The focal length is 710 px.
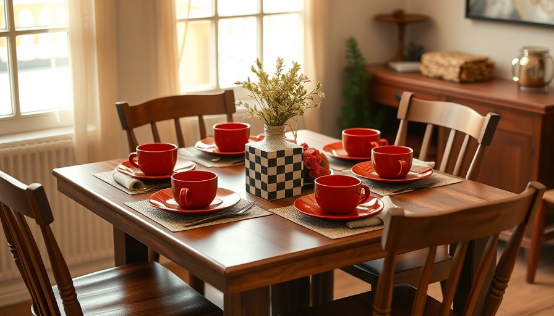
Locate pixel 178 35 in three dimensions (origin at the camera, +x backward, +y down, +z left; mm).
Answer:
(-3398, -592, 475)

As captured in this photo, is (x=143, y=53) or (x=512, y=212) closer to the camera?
(x=512, y=212)

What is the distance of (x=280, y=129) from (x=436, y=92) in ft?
6.15

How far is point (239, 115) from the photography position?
3.62m

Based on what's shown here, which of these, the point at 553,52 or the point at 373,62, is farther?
the point at 373,62

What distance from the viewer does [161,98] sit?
2709mm

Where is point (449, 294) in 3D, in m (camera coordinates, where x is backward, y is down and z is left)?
(-1.55, 0.30, -0.38)

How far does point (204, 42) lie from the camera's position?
141 inches

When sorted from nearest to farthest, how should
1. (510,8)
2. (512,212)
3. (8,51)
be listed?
(512,212)
(8,51)
(510,8)

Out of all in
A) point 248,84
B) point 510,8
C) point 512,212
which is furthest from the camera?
point 510,8

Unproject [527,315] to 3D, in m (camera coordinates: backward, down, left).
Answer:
(-2.95, 0.66, -1.05)

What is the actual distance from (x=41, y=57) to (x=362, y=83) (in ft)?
5.61

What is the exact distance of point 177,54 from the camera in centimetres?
334

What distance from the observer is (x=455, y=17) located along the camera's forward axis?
403 cm

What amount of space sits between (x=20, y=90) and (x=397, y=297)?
1.99 metres

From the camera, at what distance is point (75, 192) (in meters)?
2.11

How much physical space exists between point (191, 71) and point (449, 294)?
228 cm

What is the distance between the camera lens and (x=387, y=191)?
78.9 inches

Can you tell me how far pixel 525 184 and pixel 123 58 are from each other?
1.97 m

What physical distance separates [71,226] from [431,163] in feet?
5.79

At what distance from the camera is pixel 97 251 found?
334cm

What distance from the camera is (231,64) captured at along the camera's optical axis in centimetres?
371

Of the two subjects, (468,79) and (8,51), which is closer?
(8,51)
